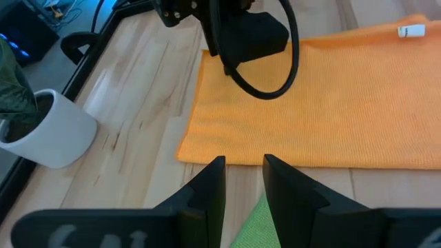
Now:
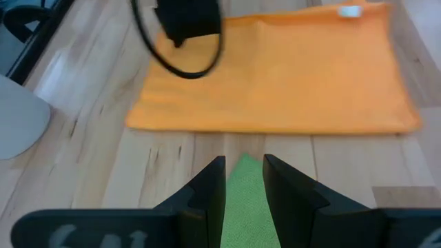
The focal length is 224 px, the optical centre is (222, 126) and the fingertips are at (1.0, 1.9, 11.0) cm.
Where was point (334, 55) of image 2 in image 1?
[390, 78]
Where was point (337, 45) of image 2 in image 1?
[395, 67]
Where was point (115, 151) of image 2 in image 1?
[153, 165]
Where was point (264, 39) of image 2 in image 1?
[312, 65]
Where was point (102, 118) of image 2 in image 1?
[141, 133]
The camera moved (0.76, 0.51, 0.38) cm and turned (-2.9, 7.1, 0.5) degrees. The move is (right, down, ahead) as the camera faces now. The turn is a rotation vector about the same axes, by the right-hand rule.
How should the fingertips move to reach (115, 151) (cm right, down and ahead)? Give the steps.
In image 1: (153, 165)
Lens distortion: small
Without the rotation = (153, 165) rotated by (2.9, -7.1, -0.5) degrees = (122, 156)
Disparity in x = 122 − 115 = 7 px, too small to triangulate
Depth ≈ 26.7 cm
Right of the camera = (x − centre x) × depth / focal length = (115 − 222) × 26.7 / 224 = -12.8 cm
Down from the camera = (y − centre y) × depth / focal length = (151 − 126) × 26.7 / 224 = 3.0 cm
From the fingertips = (right, down, depth) − fingertips = (-12.8, 3.0, 26.7) − (1.0, 1.9, 11.0) = (-13.8, 1.1, 15.7) cm
Would closing now pinch that exact spot? no
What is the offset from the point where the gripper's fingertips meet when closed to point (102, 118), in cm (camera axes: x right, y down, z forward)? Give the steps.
In image 1: (141, 133)
Lens distortion: small
Without the rotation = (141, 133) rotated by (2.9, -7.1, -0.5) degrees = (108, 123)
Disparity in x = 108 − 102 = 6 px, too small to triangulate
Depth ≈ 29.8 cm
Right of the camera ≈ -16.1 cm
Down from the camera ≈ -1.0 cm
From the fingertips = (right, down, depth) − fingertips = (-16.1, -1.0, 29.8) − (1.0, 1.9, 11.0) = (-17.1, -2.9, 18.8) cm
Would closing now pinch that exact spot? no
